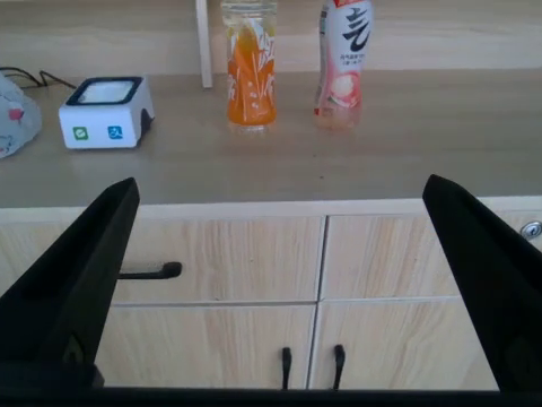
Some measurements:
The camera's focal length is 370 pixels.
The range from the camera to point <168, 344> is 17.4 in.
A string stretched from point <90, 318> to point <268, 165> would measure 11.8 in.
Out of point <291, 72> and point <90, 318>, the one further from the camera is point <291, 72>.
